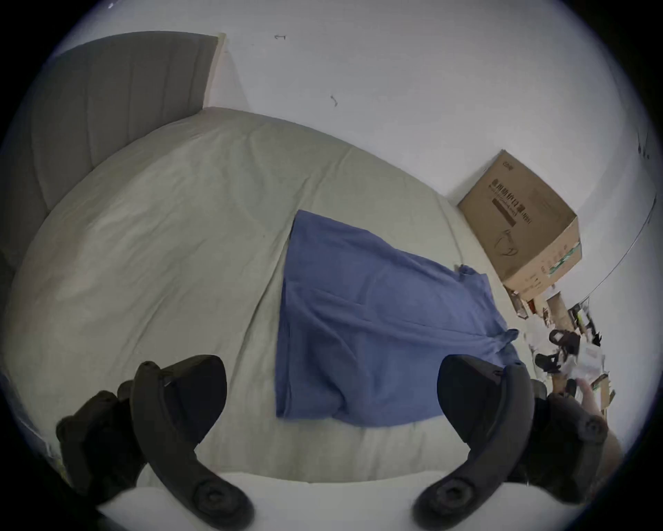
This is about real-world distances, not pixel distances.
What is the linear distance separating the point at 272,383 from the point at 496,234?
1.106 meters

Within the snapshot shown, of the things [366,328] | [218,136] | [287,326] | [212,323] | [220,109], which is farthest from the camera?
[220,109]

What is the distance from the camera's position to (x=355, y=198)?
470mm

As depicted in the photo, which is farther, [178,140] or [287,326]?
[178,140]

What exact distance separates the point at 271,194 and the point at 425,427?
46.9 cm

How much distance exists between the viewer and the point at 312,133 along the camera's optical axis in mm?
710

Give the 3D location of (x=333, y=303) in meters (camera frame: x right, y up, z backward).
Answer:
(0.002, -0.050, -0.265)

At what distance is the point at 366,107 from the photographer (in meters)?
0.684

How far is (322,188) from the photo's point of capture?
0.436 metres

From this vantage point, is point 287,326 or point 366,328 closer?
point 287,326

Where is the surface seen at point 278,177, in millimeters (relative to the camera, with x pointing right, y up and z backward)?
(-117, 194, -393)

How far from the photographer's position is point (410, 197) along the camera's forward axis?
0.667 metres

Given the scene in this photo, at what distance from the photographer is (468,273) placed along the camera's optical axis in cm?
45.5

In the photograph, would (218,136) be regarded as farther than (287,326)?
Yes

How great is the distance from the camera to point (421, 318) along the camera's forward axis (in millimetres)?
318

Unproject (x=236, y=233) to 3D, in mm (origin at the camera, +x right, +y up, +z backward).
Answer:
(-141, 49, -266)

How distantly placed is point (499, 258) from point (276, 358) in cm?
102.6

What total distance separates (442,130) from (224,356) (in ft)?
3.786

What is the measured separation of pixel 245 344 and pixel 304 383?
0.076m

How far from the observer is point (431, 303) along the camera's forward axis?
35.4cm

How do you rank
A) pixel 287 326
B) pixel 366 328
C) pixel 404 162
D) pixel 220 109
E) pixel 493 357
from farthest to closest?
pixel 404 162
pixel 220 109
pixel 493 357
pixel 366 328
pixel 287 326

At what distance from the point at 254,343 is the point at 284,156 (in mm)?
473

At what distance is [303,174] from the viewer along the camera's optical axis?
44.7 cm
